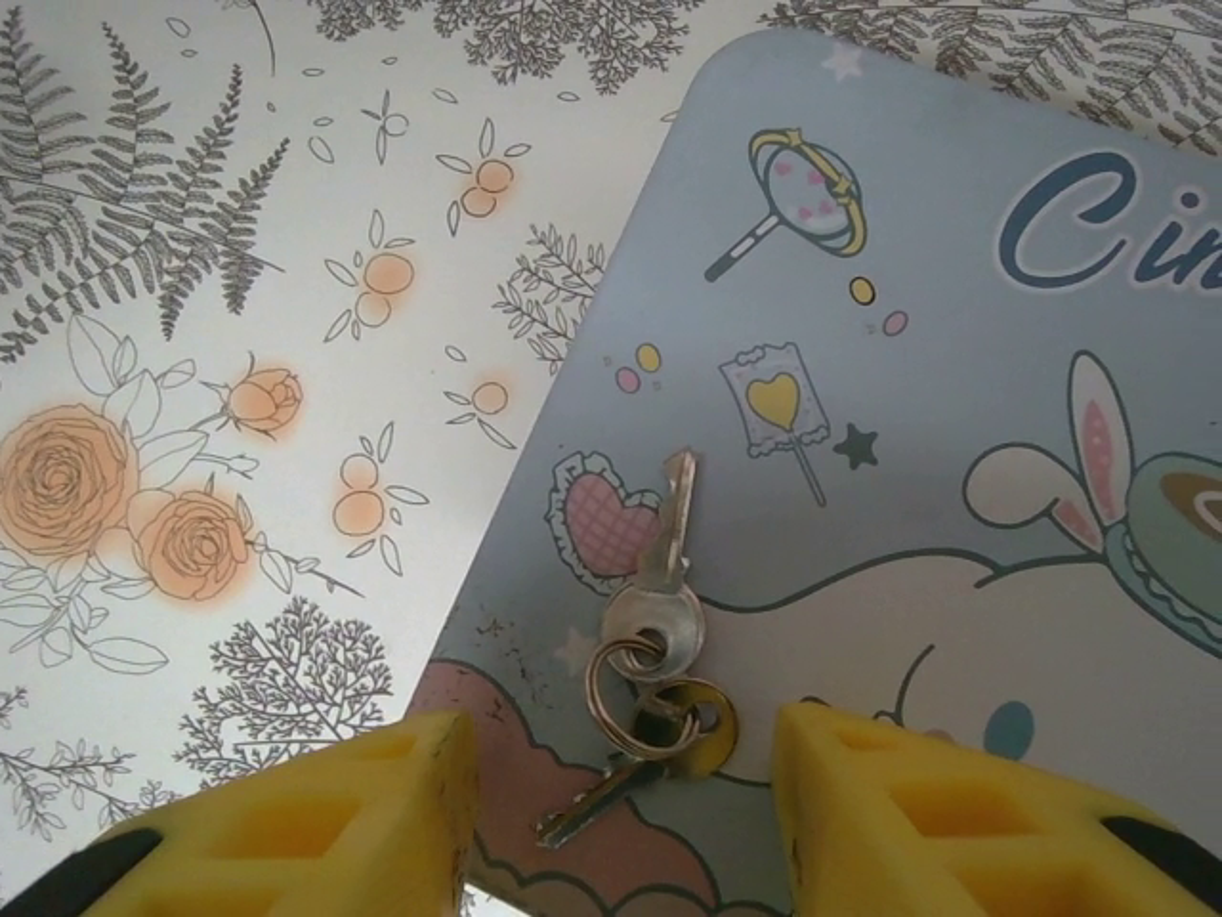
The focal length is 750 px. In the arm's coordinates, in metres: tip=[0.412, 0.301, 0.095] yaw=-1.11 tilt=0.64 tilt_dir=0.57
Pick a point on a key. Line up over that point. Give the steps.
Key: at (655, 606)
Going straight down, the gripper lands at: (627, 739)
Error right in the picture ≈ 0.004 m
Error up in the picture ≈ 0.017 m
Picture right, in the arm's axes = (cos(yaw), sin(yaw)) = (cos(-1.11), sin(-1.11)) = (0.445, -0.896)
Picture up, in the arm's axes = (-sin(yaw), cos(yaw)) = (0.896, 0.445)
Move = error right · picture right + error up · picture up = 0.004 · (0.445, -0.896) + 0.017 · (0.896, 0.445) = (0.017, 0.004) m
Goal = tip + move = (0.412, 0.301) + (0.017, 0.004) = (0.429, 0.305) m
Distance to move = √(0.017² + 0.004²) = 0.017 m
Lined up to begin with (within 0.02 m)? 0.017 < 0.02, so yes
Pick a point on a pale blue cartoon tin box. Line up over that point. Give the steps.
Pale blue cartoon tin box: at (913, 297)
Going straight down, the gripper lands at: (627, 739)
Error right in the picture ≈ 0.041 m
Error up in the picture ≈ 0.057 m
Picture right, in the arm's axes = (cos(yaw), sin(yaw)) = (cos(-1.11), sin(-1.11)) = (0.445, -0.896)
Picture up, in the arm's axes = (-sin(yaw), cos(yaw)) = (0.896, 0.445)
Move = error right · picture right + error up · picture up = 0.041 · (0.445, -0.896) + 0.057 · (0.896, 0.445) = (0.069, -0.011) m
Goal = tip + move = (0.412, 0.301) + (0.069, -0.011) = (0.481, 0.290) m
Distance to move = √(0.069² + (-0.011)²) = 0.070 m
Lined up to begin with (within 0.02 m)? 0.070 ≥ 0.02, so no
